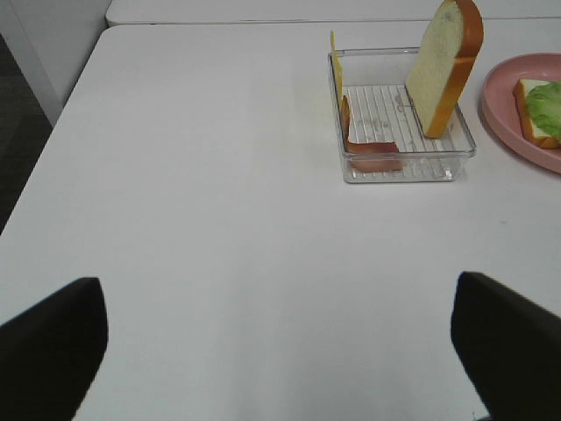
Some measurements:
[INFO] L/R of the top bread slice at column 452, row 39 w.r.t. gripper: right
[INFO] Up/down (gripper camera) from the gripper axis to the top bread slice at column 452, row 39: up
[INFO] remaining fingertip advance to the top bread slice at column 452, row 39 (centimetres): 37.1
